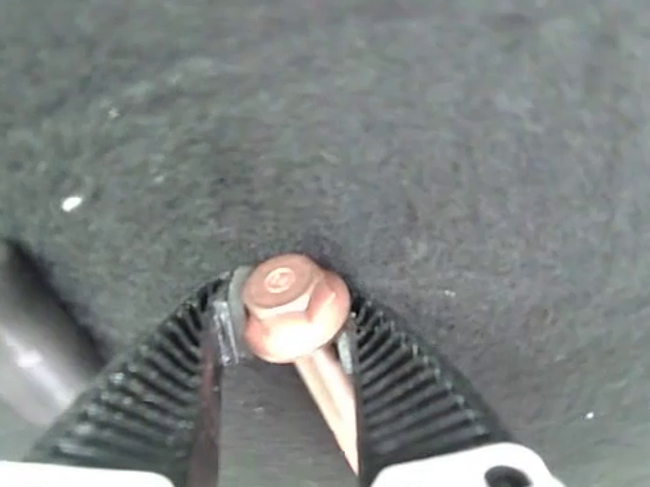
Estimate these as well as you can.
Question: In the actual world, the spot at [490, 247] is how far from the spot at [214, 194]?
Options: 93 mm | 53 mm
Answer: 53 mm

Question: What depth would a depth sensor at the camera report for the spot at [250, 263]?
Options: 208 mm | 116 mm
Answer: 116 mm

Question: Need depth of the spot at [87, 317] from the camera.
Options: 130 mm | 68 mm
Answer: 130 mm

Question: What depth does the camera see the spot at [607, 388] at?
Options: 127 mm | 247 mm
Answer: 127 mm

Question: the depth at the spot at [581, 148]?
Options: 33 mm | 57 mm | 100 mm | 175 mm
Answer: 100 mm

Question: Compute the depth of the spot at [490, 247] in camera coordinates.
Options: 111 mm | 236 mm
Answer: 111 mm

